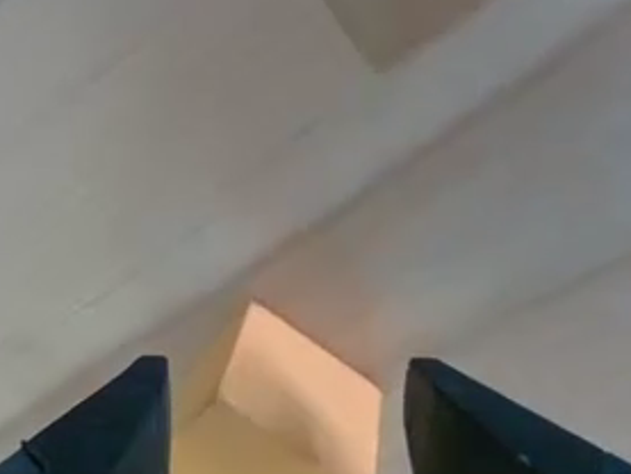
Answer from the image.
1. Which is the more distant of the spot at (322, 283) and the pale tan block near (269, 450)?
The spot at (322, 283).
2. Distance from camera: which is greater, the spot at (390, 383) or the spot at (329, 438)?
The spot at (390, 383).
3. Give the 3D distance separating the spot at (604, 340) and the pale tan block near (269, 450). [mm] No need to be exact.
59 mm.
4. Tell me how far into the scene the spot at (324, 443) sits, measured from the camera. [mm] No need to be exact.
116 mm.
